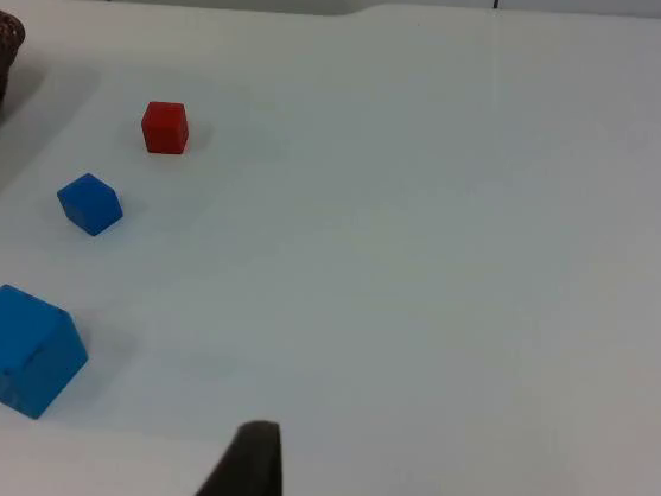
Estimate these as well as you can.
What distance is the spot at pixel column 49, row 12 from the camera at?
[1] 37.4 cm
[2] 19.1 cm
[3] 9.8 cm
[4] 73.3 cm
Answer:
[4]
What distance is the small red cube @ column 164, row 126 from the camera at?
[1] 26.8 cm
[2] 57.2 cm
Answer:
[2]
What distance is the small blue cube @ column 91, row 203 from the camera at?
[1] 86.5 cm
[2] 18.3 cm
[3] 30.7 cm
[4] 51.5 cm
Answer:
[4]
What distance is the spot at pixel column 437, row 322 from the camera at?
[1] 24.9 cm
[2] 48.1 cm
Answer:
[2]
What distance is the big blue cube @ column 18, row 350 from the camera at?
[1] 40.2 cm
[2] 11.0 cm
[3] 26.1 cm
[4] 17.0 cm
Answer:
[1]
What distance is the spot at pixel column 430, row 222 from the camera at?
[1] 216.7 cm
[2] 54.3 cm
[3] 108.5 cm
[4] 27.2 cm
Answer:
[2]
From the small red cube @ column 164, row 126, how far is the big blue cube @ column 18, row 350?
[1] 36.1 cm
[2] 23.3 cm
[3] 86.2 cm
[4] 55.8 cm
Answer:
[2]
depth from camera for the spot at pixel column 151, row 151
[1] 59.2 cm
[2] 28.9 cm
Answer:
[1]
